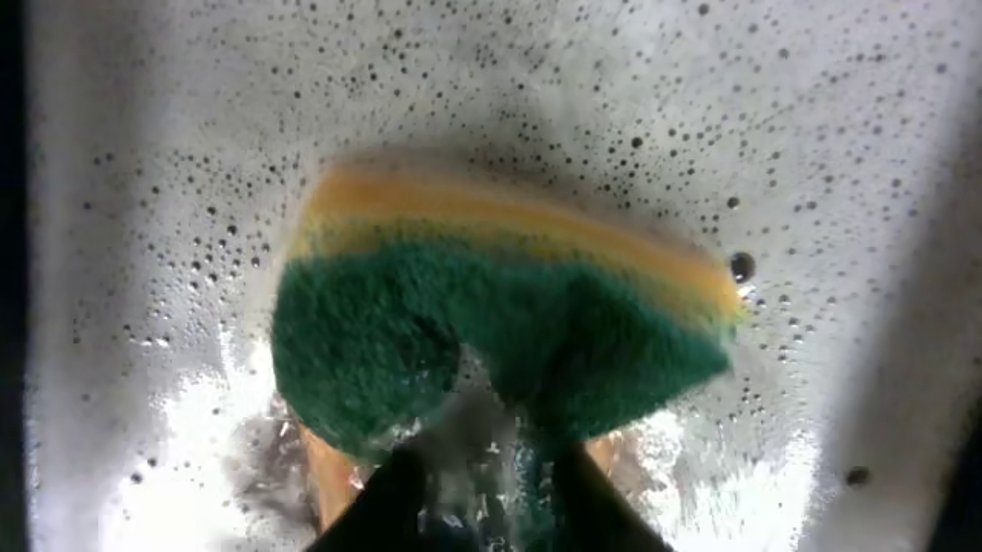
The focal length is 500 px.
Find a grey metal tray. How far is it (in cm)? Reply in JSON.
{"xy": [155, 154], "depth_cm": 9.0}
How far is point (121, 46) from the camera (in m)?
0.086
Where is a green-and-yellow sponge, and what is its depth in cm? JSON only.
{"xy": [491, 324], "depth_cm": 7.7}
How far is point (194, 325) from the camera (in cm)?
9.7
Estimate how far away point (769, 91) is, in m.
0.083
